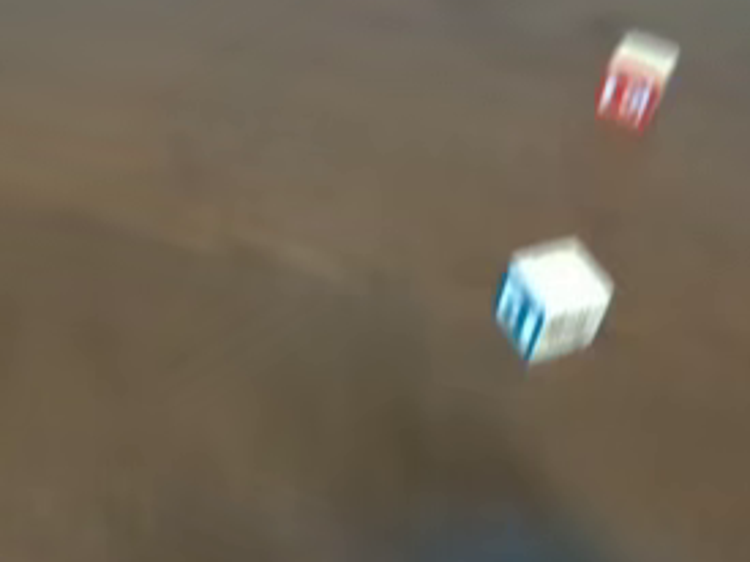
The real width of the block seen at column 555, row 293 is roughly 4.6 cm.
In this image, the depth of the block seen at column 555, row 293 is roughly 33.1 cm.
